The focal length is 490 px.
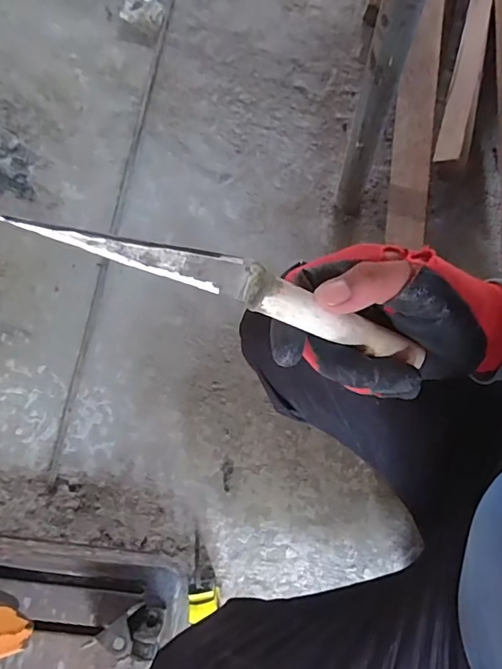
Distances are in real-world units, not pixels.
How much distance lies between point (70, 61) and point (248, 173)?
1.395ft

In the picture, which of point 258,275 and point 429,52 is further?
point 429,52

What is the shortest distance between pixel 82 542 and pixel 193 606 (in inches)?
8.09

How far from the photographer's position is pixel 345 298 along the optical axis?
0.261m

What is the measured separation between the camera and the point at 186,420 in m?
0.795

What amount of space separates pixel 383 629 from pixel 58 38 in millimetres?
1179

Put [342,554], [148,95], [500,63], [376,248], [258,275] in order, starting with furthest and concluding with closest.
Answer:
[148,95]
[500,63]
[342,554]
[376,248]
[258,275]

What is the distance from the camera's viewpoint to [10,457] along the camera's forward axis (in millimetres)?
789

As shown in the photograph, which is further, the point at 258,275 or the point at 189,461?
the point at 189,461

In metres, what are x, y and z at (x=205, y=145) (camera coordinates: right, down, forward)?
(-0.081, -0.345, 0.963)

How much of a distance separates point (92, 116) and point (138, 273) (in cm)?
33.4

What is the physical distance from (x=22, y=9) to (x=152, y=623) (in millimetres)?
1167

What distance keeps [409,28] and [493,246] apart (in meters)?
0.437

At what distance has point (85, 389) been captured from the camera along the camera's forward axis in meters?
0.820

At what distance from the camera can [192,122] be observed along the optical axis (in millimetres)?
985

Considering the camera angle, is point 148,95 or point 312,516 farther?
point 148,95

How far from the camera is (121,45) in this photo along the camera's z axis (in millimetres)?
1050

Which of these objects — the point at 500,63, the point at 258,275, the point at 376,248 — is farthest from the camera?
the point at 500,63

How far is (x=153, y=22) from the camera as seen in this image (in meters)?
1.039

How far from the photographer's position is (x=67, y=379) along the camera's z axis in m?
0.830

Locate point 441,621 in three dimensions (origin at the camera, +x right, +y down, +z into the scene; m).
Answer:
(0.177, 0.268, 0.428)

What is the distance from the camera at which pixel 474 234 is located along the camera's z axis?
0.889 metres

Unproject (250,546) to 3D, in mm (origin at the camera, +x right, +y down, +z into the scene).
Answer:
(0, 331, 740)
